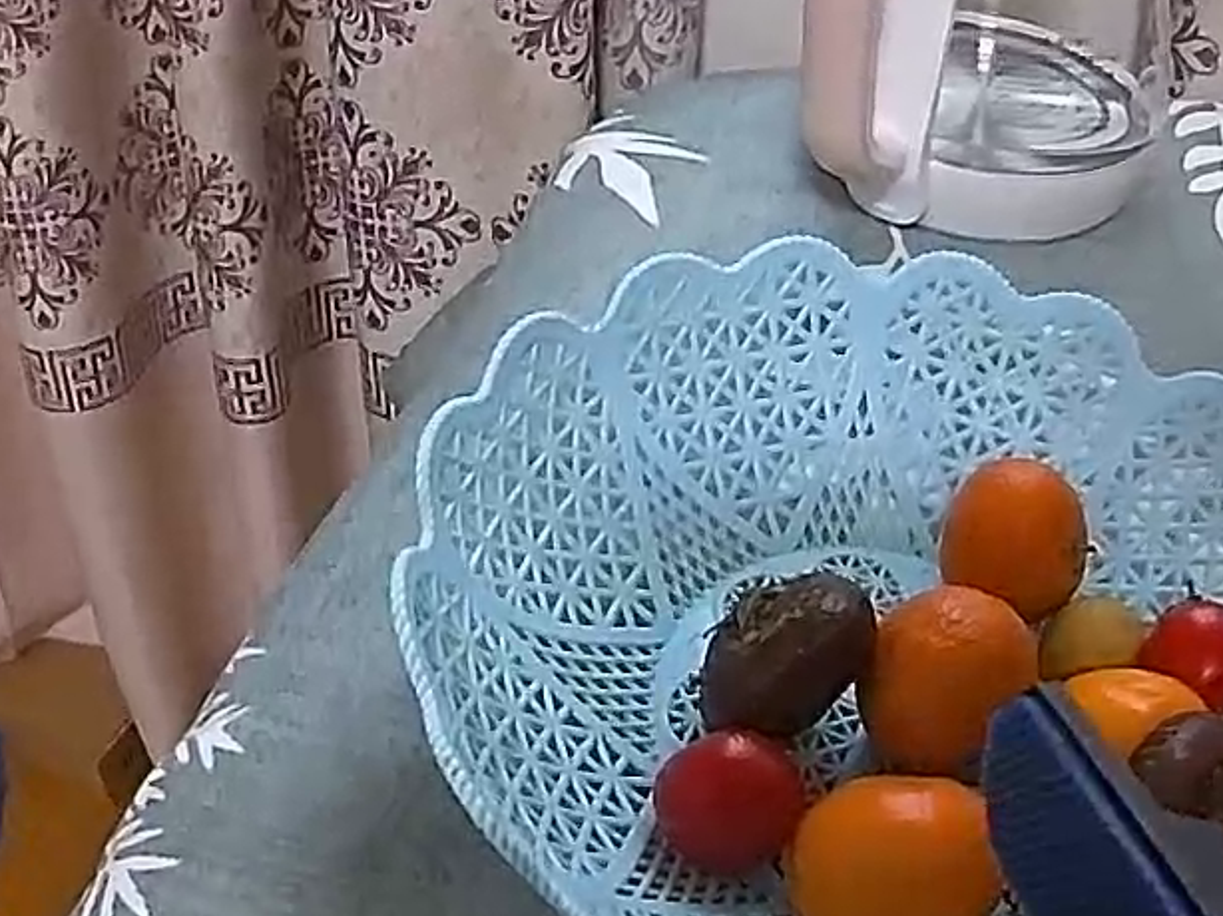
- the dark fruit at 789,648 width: 0.03 meters
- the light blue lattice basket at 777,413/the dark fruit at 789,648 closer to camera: the dark fruit
